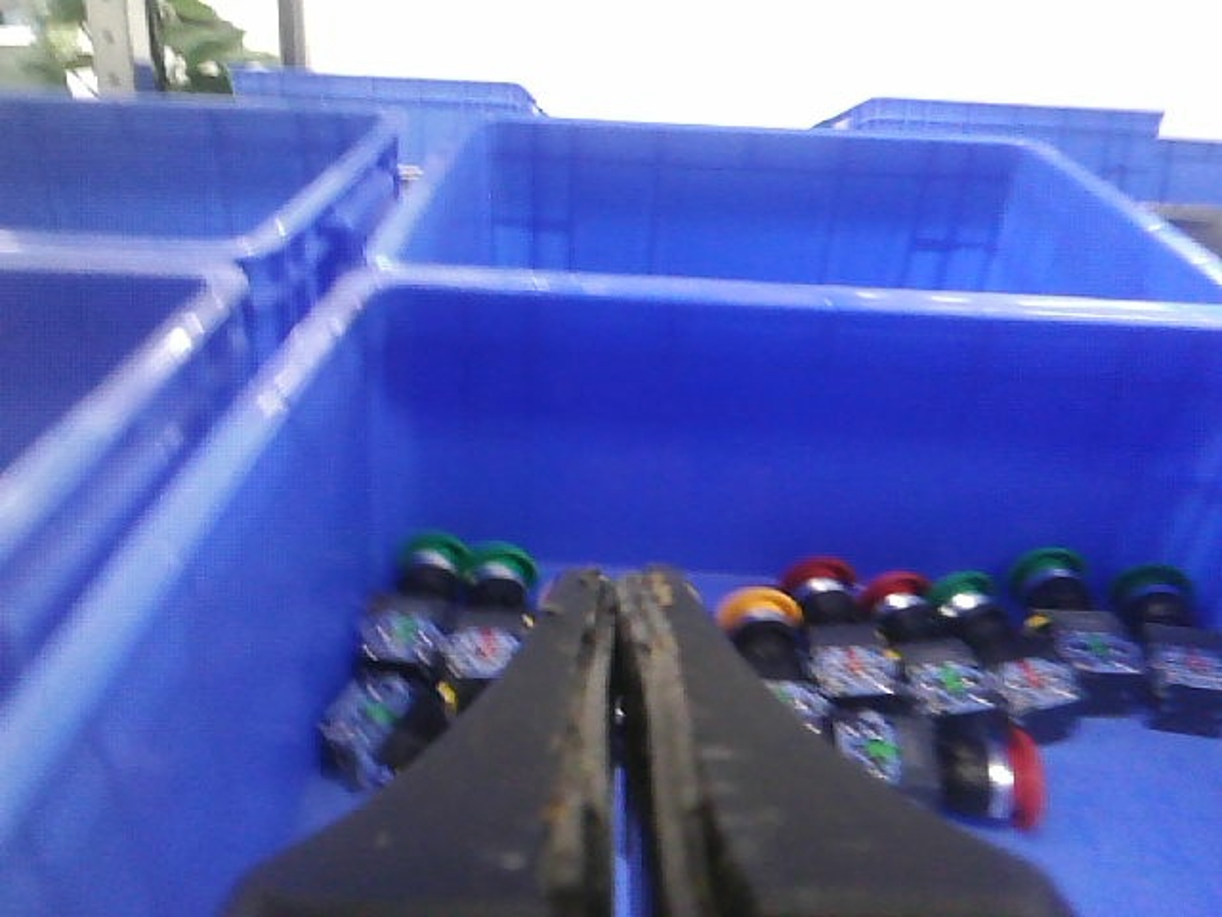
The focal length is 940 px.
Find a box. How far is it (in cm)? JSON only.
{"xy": [837, 209], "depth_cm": 72.4}
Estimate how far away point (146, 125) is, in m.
0.712
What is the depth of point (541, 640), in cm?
10.3
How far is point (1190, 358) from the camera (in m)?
0.429
